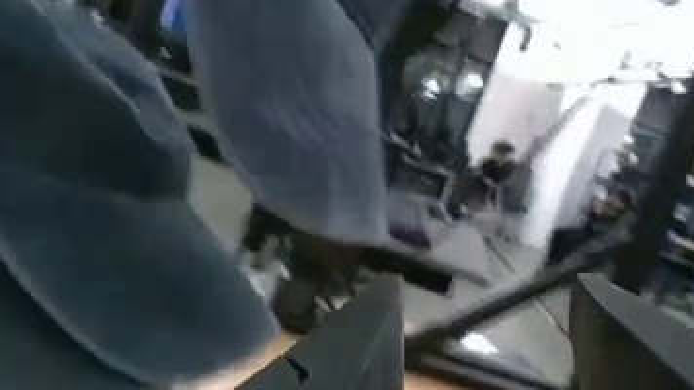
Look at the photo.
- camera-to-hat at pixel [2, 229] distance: 20.1 cm
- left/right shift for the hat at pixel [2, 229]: Left 14.6 cm
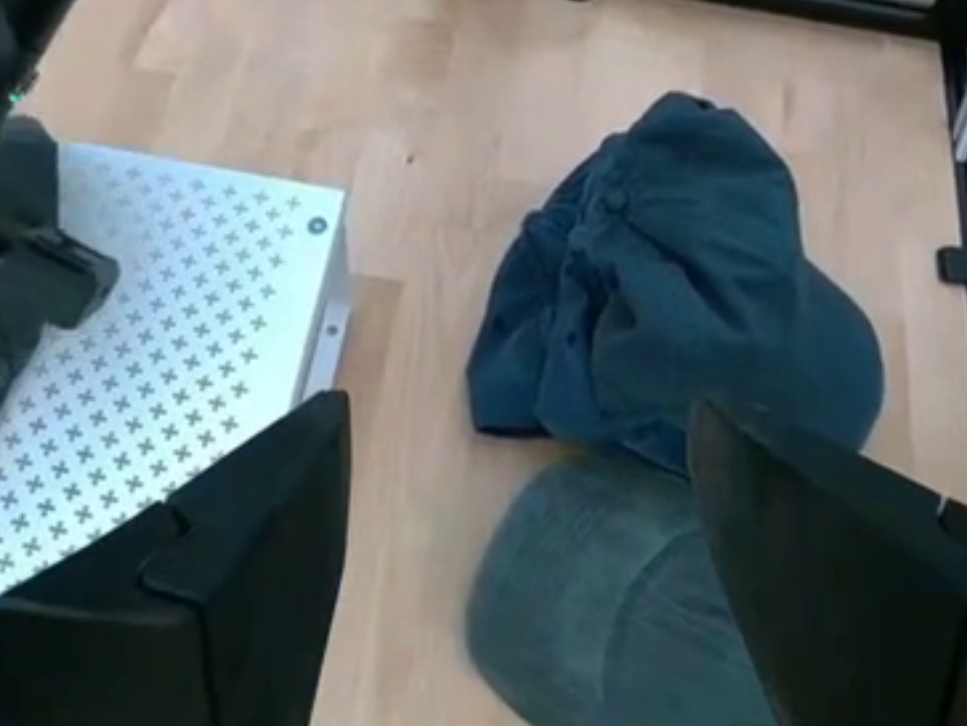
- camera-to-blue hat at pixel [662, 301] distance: 42.4 cm
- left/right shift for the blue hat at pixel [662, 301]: Right 10.0 cm
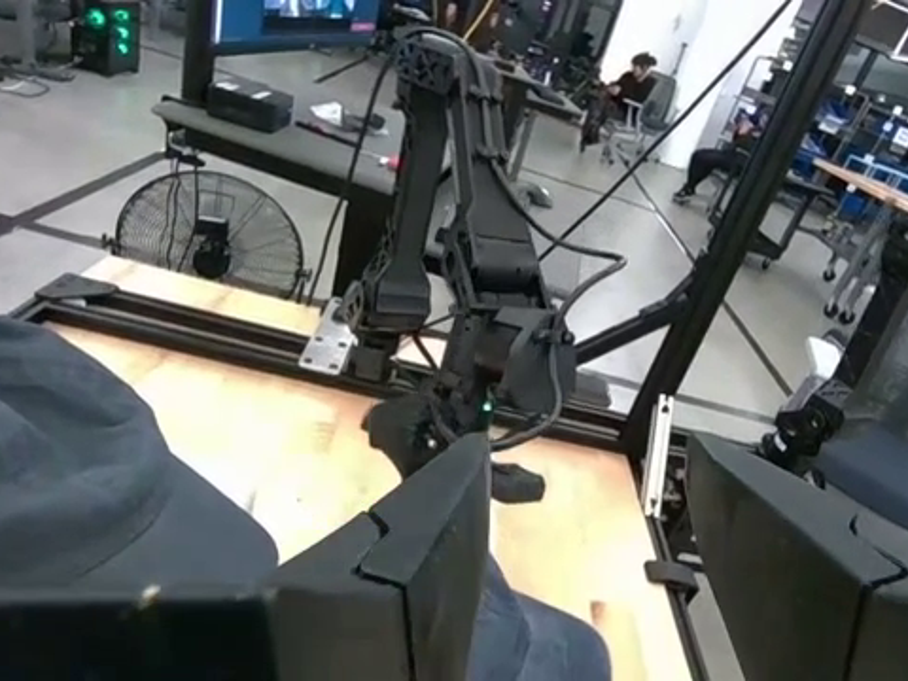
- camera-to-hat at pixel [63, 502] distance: 26.1 cm
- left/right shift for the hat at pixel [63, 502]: Left 21.1 cm
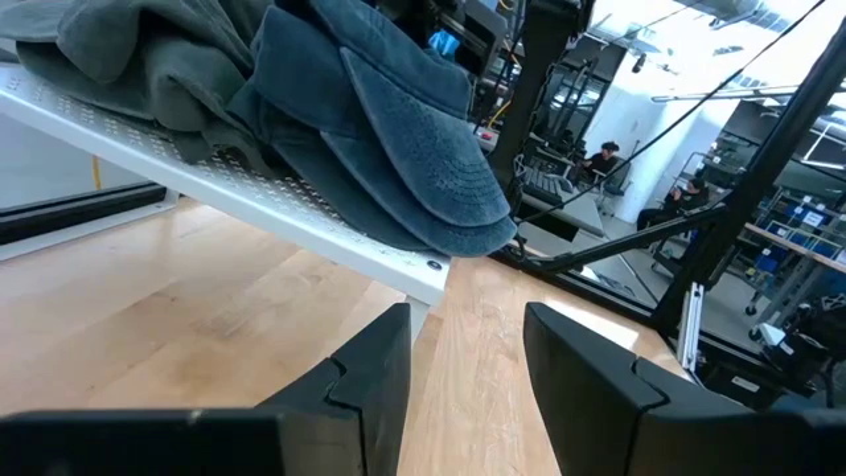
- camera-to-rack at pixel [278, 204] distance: 24.4 cm
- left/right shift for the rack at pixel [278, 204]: Left 9.5 cm
